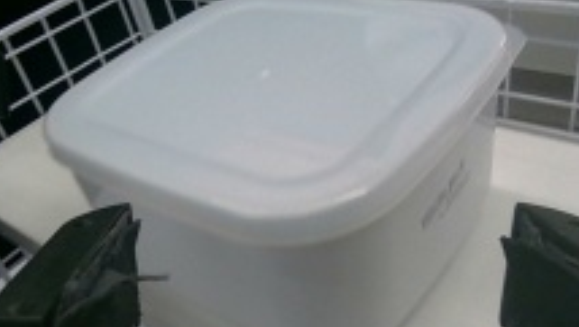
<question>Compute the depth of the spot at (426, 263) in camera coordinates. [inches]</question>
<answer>6.8 inches.</answer>
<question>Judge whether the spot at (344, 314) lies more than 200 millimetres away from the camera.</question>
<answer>No.</answer>
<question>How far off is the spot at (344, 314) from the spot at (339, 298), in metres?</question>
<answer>0.007 metres.</answer>
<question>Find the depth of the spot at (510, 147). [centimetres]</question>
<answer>23.5 centimetres.</answer>
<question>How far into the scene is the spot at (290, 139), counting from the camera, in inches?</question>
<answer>6.1 inches.</answer>
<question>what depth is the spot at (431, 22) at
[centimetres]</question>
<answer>19.4 centimetres.</answer>
